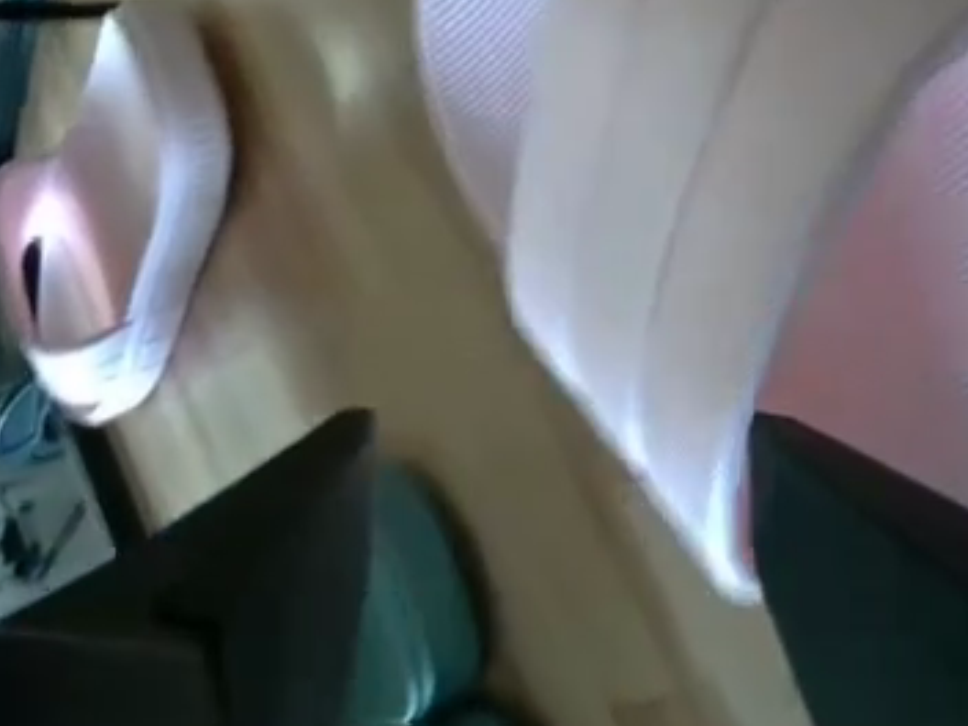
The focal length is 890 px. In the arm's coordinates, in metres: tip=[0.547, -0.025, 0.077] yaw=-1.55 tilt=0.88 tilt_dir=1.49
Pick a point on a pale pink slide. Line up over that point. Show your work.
Pale pink slide: at (914, 188)
Spot straight below the gripper: (851, 349)
Error right in the picture ~ 0.007 m
Error up in the picture ~ 0.028 m
Picture right, in the arm's axes = (cos(yaw), sin(yaw)) = (cos(-1.55), sin(-1.55)) = (0.021, -1.000)
Picture up, in the arm's axes = (-sin(yaw), cos(yaw)) = (1.000, 0.021)
Move = error right * picture right + error up * picture up = 0.007 * (0.021, -1.000) + 0.028 * (1.000, 0.021) = (0.028, -0.006) m
Goal = tip + move = (0.547, -0.025) + (0.028, -0.006) = (0.575, -0.031) m
Distance to move = sqrt(0.028**2 + (-0.006)**2) = 0.029 m
Already lined up (within 0.02 m)? 0.029 >= 0.02, so no
